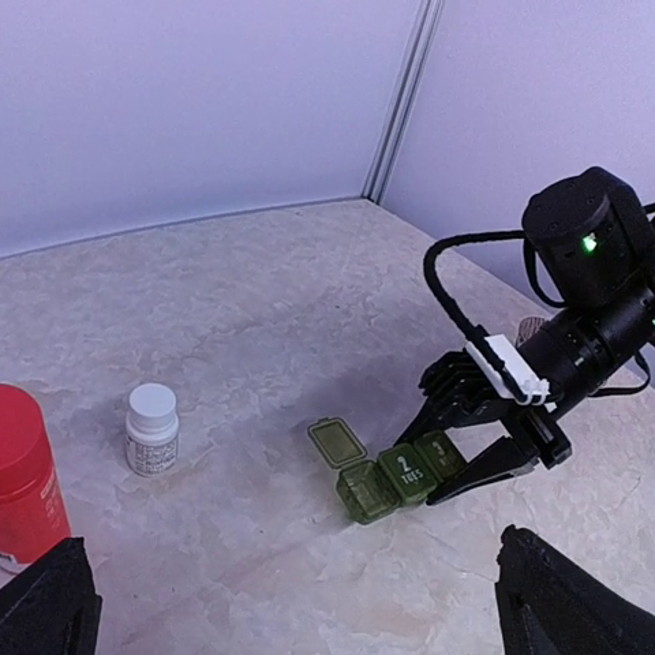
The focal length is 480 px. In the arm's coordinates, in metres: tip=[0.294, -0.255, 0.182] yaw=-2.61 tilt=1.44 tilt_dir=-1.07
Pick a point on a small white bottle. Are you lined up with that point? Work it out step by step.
Small white bottle: pixel (153, 419)
Going straight down, the gripper lands: below the picture
Gap right in the picture ~ -0.055 m
Gap up in the picture ~ 0.146 m
Picture right, in the arm's axes = (cos(yaw), sin(yaw)) = (cos(-2.61), sin(-2.61)) = (-0.862, -0.507)
Picture up, in the arm's axes = (-sin(yaw), cos(yaw)) = (0.507, -0.862)
Move = gap right * picture right + gap up * picture up = -0.055 * (-0.862, -0.507) + 0.146 * (0.507, -0.862) = (0.121, -0.098) m
Target = tip + move = (0.294, -0.255) + (0.121, -0.098) = (0.415, -0.353) m
Distance to move = sqrt(0.121**2 + (-0.098)**2) = 0.156 m
Lined up (within 0.02 m)? 0.156 >= 0.02, so no
